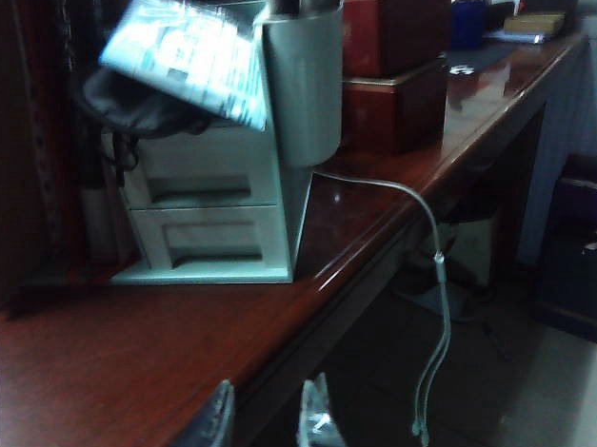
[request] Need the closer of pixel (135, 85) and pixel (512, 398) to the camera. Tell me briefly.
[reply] It looks like pixel (135, 85) is nearer.
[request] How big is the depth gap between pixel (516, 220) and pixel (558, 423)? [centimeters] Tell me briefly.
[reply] Roughly 26.9 cm.
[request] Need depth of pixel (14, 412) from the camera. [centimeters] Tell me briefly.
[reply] 26.5 cm, roughly.
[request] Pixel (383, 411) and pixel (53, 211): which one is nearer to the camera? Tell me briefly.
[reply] It's pixel (53, 211).
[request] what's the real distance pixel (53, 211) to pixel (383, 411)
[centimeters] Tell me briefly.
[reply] I'd say 98.7 cm.
